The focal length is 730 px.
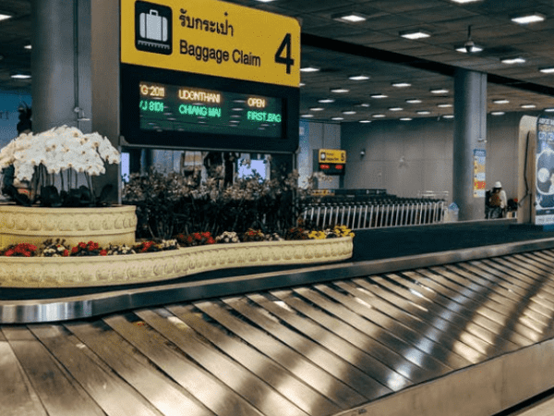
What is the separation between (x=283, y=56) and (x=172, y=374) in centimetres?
384

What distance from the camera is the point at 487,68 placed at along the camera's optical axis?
20516 millimetres

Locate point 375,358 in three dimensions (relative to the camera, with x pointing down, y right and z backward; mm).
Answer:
(933, 608, -4584)

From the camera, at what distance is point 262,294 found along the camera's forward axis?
4.87m

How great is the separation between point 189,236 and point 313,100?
23.0 metres

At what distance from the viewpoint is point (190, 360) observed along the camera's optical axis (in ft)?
12.3

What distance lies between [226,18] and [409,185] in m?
31.8

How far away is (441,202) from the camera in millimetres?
21498

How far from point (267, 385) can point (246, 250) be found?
199cm

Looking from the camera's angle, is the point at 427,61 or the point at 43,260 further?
the point at 427,61

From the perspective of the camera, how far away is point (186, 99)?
5800 mm

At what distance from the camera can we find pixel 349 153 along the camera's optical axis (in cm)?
3939

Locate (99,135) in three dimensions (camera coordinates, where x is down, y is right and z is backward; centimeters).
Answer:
(-52, -127, -518)

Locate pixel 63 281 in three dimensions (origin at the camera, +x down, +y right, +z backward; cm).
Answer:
(45, -130, -436)

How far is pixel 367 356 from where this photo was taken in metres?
4.56

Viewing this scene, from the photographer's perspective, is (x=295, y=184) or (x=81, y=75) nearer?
(x=295, y=184)

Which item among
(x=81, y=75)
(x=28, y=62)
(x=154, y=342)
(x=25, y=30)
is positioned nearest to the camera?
(x=154, y=342)

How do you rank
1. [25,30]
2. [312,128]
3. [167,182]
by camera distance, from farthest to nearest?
[312,128] → [25,30] → [167,182]

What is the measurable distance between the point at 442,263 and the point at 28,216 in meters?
3.91

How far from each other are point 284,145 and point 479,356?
255 centimetres

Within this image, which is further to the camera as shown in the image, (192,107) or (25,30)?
(25,30)

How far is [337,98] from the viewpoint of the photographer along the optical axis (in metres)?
27.3

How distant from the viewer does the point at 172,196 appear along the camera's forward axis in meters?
5.84
